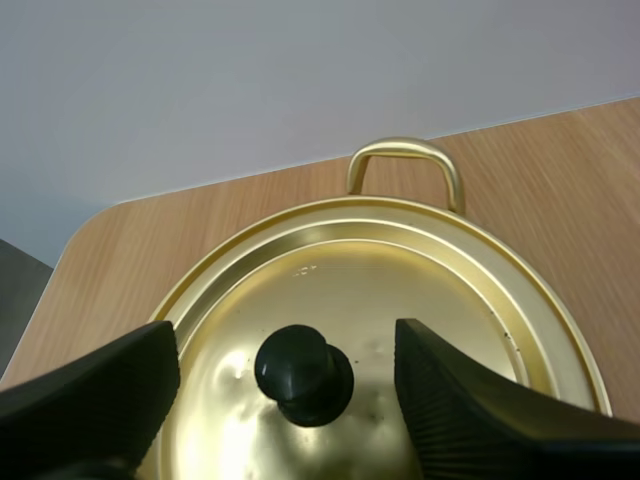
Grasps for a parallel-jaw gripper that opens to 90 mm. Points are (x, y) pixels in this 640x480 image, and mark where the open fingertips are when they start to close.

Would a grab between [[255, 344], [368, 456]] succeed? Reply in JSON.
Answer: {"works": true}

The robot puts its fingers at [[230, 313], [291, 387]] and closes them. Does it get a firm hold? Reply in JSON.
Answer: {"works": false, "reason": "finger_hits_object"}

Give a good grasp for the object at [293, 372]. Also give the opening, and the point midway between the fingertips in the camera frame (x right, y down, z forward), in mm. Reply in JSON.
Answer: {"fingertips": [[254, 430], [372, 347]], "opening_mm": 46, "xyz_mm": [-4, 49, 127]}

